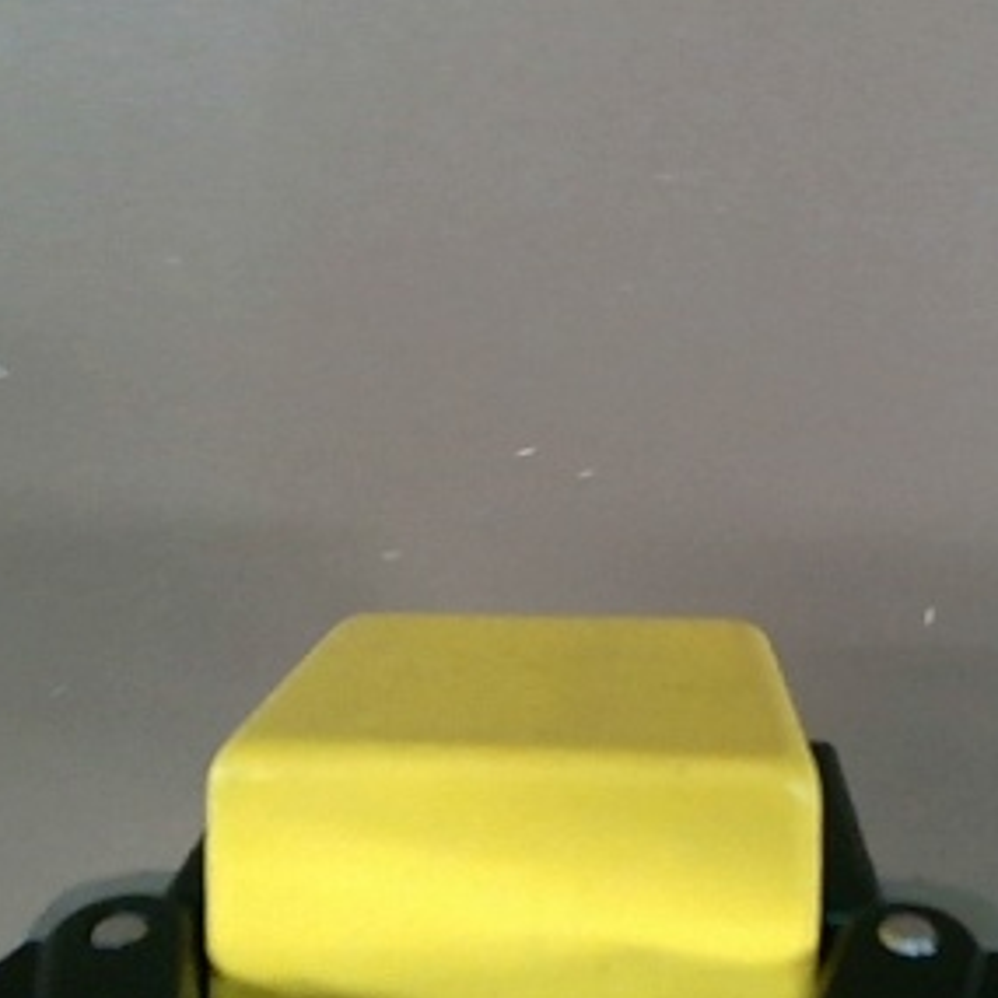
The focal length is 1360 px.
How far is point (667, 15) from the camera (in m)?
0.271
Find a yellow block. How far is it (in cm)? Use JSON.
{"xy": [516, 845], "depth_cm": 10.7}
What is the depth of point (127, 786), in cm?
28.1
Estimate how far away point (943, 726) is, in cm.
28.4
